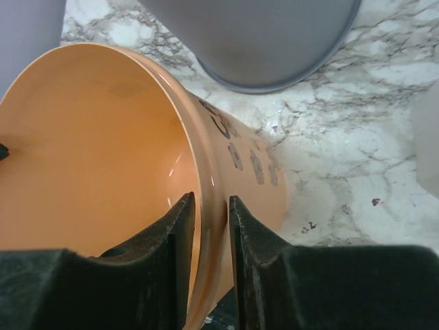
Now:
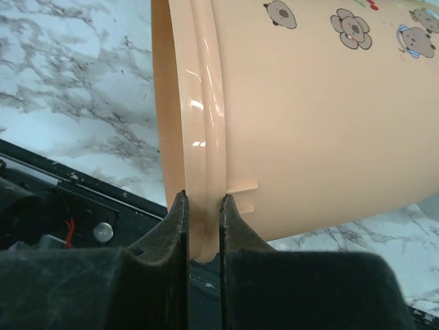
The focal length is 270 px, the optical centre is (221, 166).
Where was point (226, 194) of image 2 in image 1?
moved
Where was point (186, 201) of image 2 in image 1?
on the gripper
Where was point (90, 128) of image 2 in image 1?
hidden
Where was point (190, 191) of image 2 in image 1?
moved
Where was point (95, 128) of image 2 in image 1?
hidden
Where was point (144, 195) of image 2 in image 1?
hidden
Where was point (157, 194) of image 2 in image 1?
hidden
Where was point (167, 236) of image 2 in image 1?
on the gripper
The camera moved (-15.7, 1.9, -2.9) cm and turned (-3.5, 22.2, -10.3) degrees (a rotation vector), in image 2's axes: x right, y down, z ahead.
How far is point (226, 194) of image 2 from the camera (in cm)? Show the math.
Match in image 1: it moved, so can't triangulate
Estimated depth ≈ 14.2 cm
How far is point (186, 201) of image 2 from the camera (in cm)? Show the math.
Match in image 1: it moves with the camera, so can't triangulate
Estimated depth ≈ 13.0 cm
